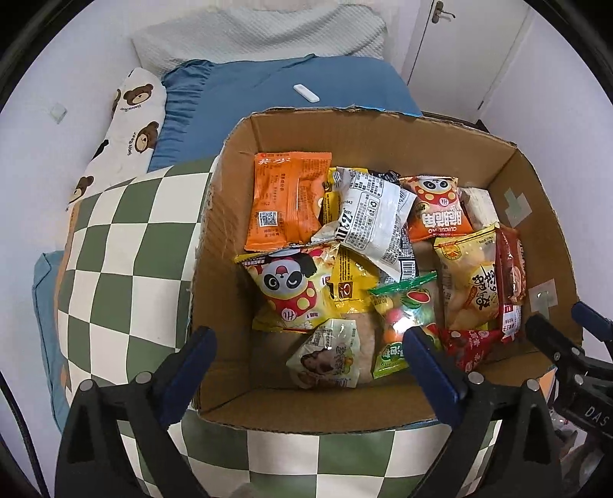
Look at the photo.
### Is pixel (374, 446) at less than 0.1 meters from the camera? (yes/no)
No

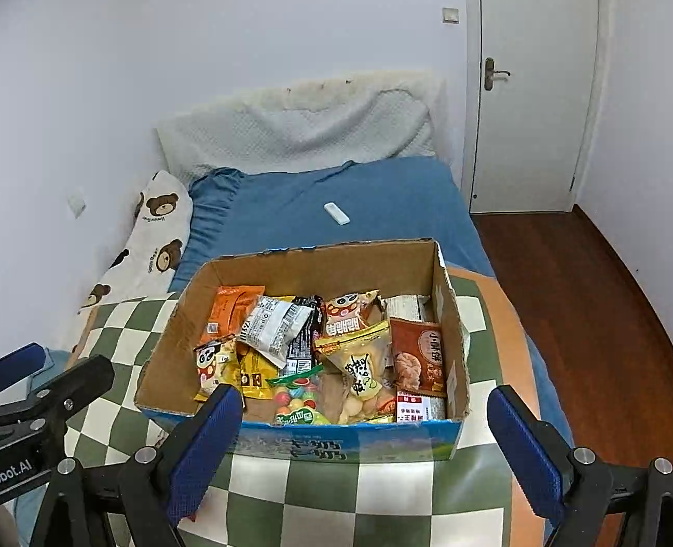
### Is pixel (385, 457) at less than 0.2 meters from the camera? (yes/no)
No

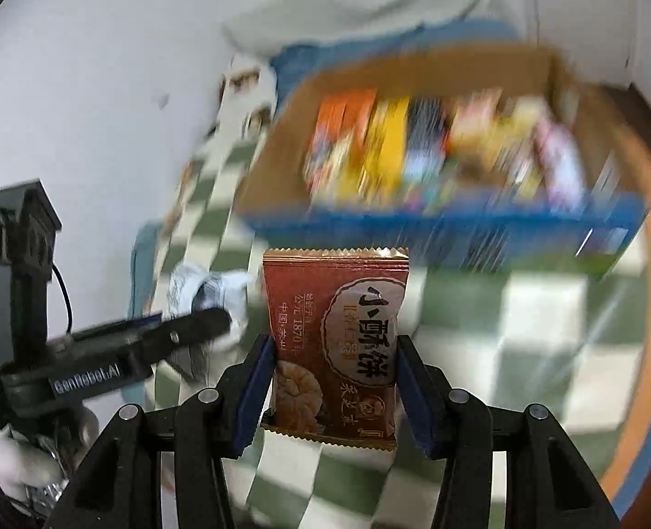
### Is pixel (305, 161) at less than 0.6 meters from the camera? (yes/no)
Yes

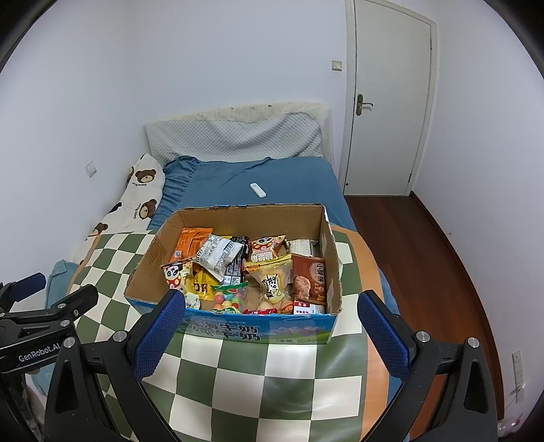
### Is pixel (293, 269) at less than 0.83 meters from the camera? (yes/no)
Yes

